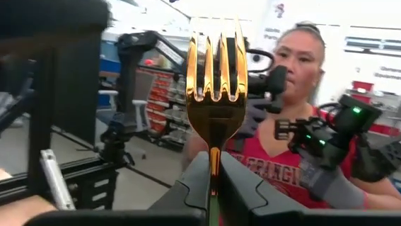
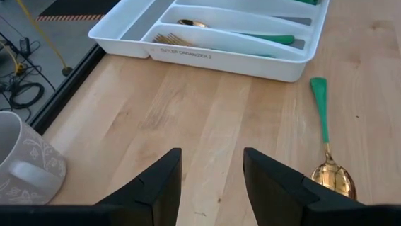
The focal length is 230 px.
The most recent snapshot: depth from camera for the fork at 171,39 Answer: 0.403 metres
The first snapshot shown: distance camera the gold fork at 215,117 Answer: 0.089 metres
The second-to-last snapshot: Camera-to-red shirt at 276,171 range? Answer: 0.627 metres
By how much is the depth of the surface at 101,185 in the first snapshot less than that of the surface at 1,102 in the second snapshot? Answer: 1.141 metres
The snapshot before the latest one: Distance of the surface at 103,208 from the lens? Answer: 0.663 metres
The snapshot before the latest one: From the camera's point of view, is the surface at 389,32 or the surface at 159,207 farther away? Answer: the surface at 389,32
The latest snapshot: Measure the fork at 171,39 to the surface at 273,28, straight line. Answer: 0.173 metres
